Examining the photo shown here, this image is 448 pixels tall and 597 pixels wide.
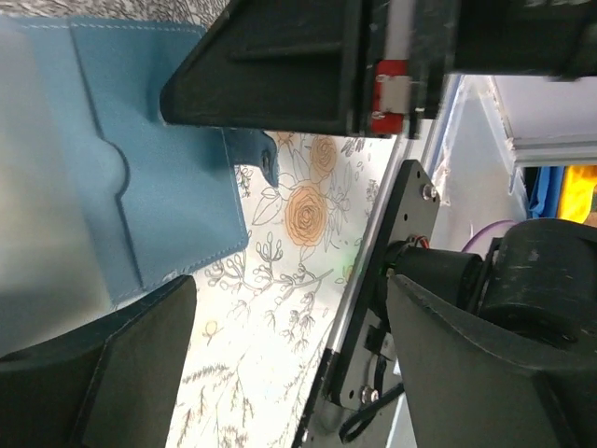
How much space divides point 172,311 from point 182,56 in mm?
117

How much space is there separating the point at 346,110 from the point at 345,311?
7.73 inches

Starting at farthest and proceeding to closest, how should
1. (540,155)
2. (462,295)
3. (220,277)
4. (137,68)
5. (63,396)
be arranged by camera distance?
(540,155) → (462,295) → (220,277) → (137,68) → (63,396)

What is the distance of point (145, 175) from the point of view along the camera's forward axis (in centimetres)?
16.8

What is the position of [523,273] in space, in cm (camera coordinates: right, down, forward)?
(12.7, 2.8, 22.4)

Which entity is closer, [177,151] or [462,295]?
[177,151]

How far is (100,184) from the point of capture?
155mm

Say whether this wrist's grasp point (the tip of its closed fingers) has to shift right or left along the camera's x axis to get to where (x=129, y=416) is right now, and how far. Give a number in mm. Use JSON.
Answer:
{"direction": "left", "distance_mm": 36}

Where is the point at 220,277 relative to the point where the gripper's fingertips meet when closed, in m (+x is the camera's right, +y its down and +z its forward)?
(-0.037, 0.007, 0.052)

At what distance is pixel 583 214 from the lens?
699 millimetres

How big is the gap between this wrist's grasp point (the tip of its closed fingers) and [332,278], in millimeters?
127

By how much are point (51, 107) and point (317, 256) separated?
0.545 ft

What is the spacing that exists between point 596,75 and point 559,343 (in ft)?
0.50

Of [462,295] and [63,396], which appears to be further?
[462,295]

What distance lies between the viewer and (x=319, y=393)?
0.27 m

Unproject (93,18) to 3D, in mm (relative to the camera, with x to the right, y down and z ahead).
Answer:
(-77, -77, 149)

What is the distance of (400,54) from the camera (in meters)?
0.11

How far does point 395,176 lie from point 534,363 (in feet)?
0.89

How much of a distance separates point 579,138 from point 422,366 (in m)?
0.57

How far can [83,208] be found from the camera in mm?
150

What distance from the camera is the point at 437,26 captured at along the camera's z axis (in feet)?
0.32

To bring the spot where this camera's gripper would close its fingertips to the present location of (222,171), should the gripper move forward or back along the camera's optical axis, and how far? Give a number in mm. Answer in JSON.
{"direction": "forward", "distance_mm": 48}

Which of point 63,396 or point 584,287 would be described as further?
point 584,287

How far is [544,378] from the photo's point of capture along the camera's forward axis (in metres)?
0.06

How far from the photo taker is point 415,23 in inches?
3.89

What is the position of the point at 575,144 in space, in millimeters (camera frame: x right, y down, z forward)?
(379, -109, 546)

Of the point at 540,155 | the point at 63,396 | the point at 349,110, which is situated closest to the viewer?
the point at 63,396
